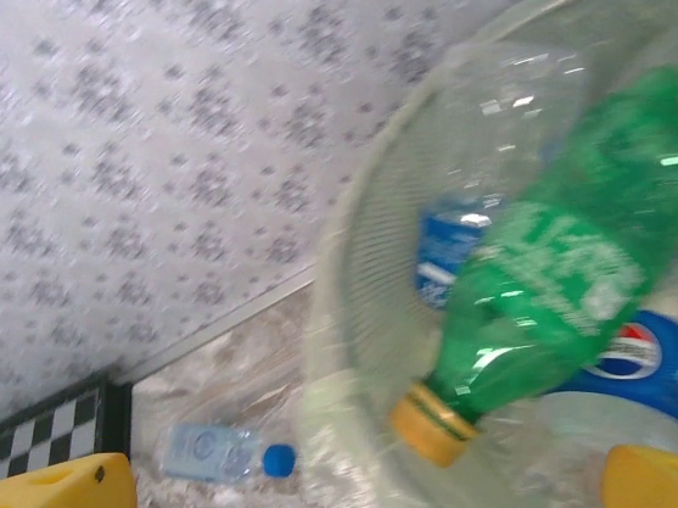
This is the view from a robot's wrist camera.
Which way should the camera turn, right or left, for the green bottle at <556, 279> to leave the frame before whatever is at the centre of the current view does? -> left
Relative to the gripper in the camera image, which side does the green bottle at <556, 279> leave unoccupied, left or right? -> left
